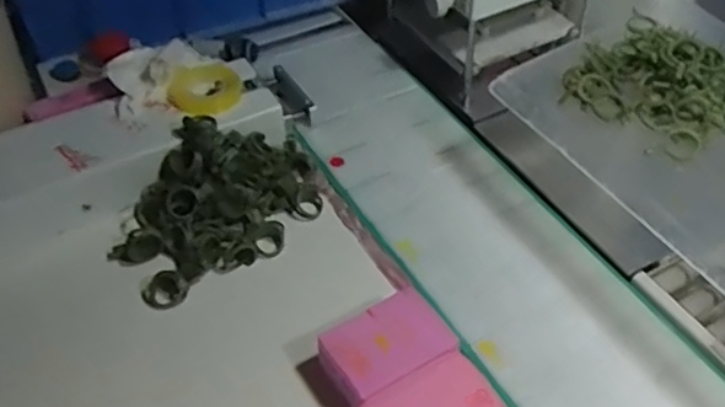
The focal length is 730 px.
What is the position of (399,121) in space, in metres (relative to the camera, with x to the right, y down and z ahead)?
(0.030, -0.064, 0.572)

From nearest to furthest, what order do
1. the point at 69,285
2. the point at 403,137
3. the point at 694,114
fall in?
1. the point at 694,114
2. the point at 69,285
3. the point at 403,137

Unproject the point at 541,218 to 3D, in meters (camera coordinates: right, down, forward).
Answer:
(0.125, 0.010, 0.505)

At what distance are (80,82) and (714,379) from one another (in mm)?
475

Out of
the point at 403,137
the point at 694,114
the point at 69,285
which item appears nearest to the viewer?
the point at 694,114

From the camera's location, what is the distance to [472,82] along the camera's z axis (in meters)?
0.590

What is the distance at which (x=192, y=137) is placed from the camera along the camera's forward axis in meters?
0.501

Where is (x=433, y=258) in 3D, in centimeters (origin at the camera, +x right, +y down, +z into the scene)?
(4.6, 3.6, 47.4)

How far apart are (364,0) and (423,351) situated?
407mm

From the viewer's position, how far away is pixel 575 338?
0.429 m

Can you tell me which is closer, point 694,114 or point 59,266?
point 694,114

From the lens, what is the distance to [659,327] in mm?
439

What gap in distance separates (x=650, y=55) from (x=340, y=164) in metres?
0.227

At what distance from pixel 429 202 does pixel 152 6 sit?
310 mm

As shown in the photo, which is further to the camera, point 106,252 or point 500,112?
point 500,112

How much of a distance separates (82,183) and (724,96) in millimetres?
411

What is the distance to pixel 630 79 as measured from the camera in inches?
17.47

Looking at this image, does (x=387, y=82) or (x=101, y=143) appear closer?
(x=101, y=143)

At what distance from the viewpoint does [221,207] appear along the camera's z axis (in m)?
0.495

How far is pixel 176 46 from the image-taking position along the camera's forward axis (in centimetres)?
54.8

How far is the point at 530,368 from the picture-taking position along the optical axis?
1.373 ft

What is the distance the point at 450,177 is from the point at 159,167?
0.670ft

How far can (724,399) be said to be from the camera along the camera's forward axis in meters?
0.404
